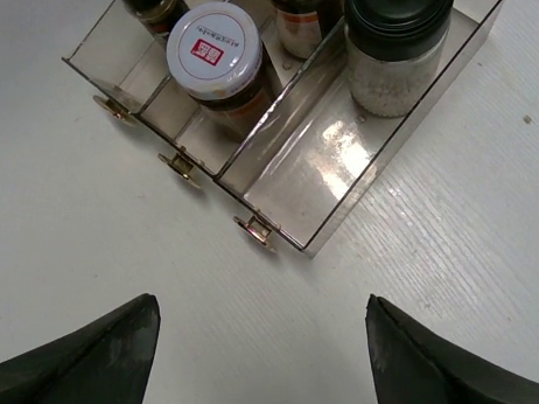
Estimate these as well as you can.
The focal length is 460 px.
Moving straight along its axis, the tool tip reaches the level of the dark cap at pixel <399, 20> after 17.6 centimetres.
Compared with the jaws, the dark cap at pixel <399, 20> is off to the right.
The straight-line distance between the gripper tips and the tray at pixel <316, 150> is 24.2 centimetres.
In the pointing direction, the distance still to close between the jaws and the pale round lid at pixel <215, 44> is 19.9 centimetres.
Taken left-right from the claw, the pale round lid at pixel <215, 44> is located 3.6 centimetres left.
